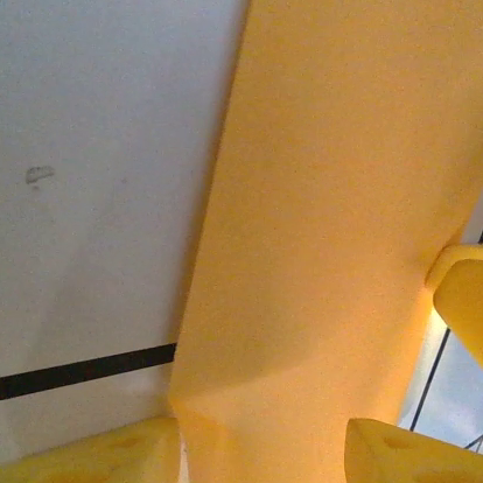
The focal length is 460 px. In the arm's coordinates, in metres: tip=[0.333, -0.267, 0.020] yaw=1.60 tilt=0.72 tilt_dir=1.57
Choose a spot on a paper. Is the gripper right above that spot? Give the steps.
Paper: pixel (348, 222)
Spot straight below the gripper: (232, 415)
Error right in the image ≈ 0.034 m
Error up in the image ≈ 0.035 m
Image right, in the arm's axes = (cos(yaw), sin(yaw)) = (cos(1.60), sin(1.60)) = (-0.029, 1.000)
Image up, in the arm's axes = (-sin(yaw), cos(yaw)) = (-1.000, -0.029)
Move = error right × image right + error up × image up = 0.034 × (-0.029, 1.000) + 0.035 × (-1.000, -0.029) = (-0.036, 0.033) m
Target = tip + move = (0.333, -0.267) + (-0.036, 0.033) = (0.297, -0.234) m
Length of the move = √((-0.036)² + 0.033²) = 0.049 m
Lined up (within 0.02 m)? 0.049 ≥ 0.02, so no
